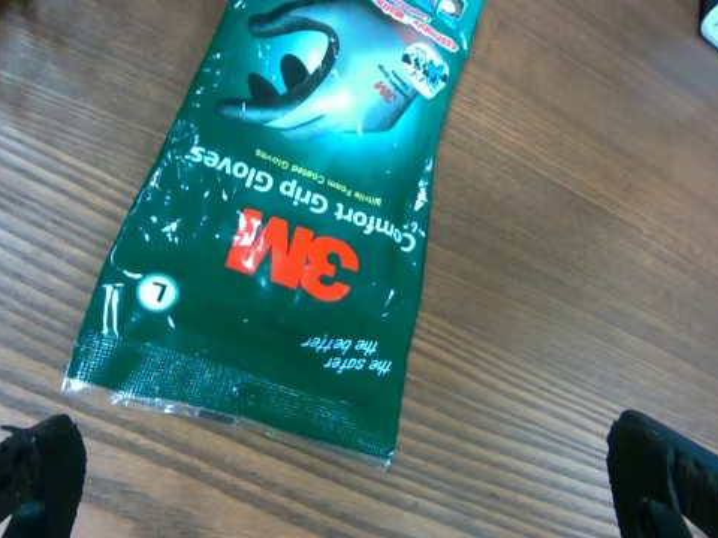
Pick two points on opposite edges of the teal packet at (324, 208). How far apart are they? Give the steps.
Physical span: about 13.2 cm
Endpoints: (153, 167), (425, 232)
Span in the image = sqrt((425 - 153)^2 + (232 - 167)^2) = 280 px
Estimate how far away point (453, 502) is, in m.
0.239
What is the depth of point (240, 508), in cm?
20.2
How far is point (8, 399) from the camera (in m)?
0.181
